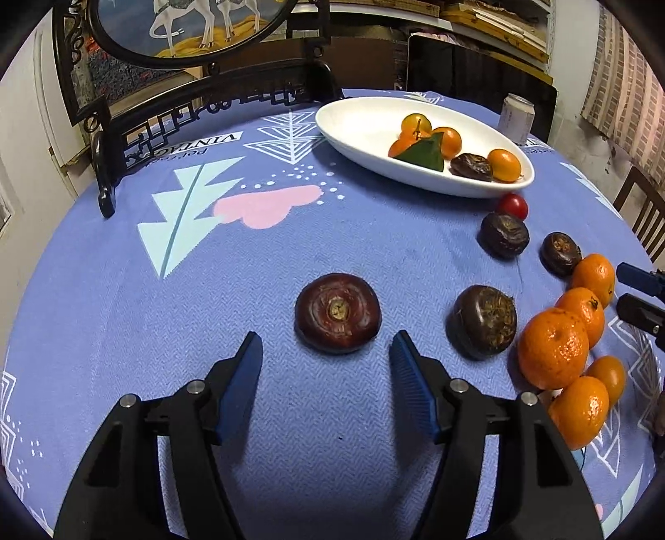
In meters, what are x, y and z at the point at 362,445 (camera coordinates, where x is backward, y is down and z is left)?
(-0.092, 0.076, -0.014)

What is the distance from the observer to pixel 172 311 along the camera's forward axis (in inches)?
5.23

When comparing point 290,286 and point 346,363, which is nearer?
point 346,363

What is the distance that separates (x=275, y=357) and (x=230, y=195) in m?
0.150

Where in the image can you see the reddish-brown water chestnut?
(338, 312)

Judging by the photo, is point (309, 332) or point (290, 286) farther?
point (290, 286)

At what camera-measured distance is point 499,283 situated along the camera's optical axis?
14.5 cm

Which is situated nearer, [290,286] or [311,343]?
[311,343]

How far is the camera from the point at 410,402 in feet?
0.288

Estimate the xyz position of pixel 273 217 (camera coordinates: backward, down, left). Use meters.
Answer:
(-0.184, -0.039, 0.041)

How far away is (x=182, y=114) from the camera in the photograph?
0.834ft

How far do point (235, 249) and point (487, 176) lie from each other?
223 millimetres

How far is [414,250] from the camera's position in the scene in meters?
0.162

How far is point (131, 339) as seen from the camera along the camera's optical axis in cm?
11.9

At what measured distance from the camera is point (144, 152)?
0.825 feet

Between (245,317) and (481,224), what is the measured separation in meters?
0.174

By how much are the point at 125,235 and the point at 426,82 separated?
2.959 meters

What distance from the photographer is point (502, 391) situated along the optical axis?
0.332 feet

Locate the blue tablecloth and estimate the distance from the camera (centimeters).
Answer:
[125,324], 12.5 centimeters
